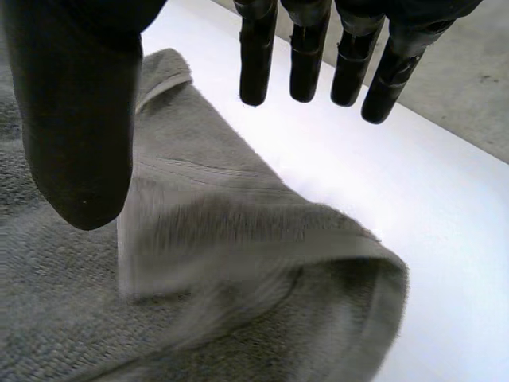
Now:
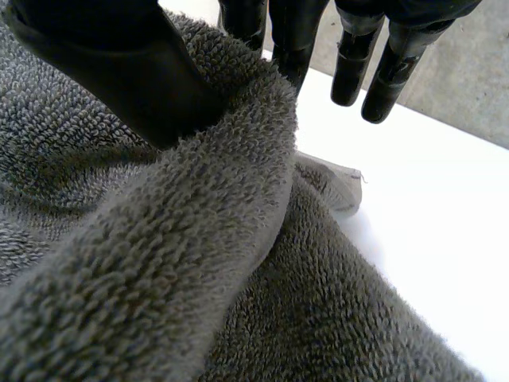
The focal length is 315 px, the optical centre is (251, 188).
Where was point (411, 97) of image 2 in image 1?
[285, 29]
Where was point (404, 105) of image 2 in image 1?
[280, 36]
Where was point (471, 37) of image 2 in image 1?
out of view
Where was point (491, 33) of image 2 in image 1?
out of view
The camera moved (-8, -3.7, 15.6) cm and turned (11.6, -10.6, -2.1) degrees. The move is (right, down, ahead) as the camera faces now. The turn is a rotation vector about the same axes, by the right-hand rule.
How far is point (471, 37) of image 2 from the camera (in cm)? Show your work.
Match in image 1: out of view, so can't triangulate
Estimated depth ~ 51.2 cm
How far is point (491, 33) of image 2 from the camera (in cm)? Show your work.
Match in image 1: out of view, so can't triangulate
Estimated depth ~ 49.4 cm
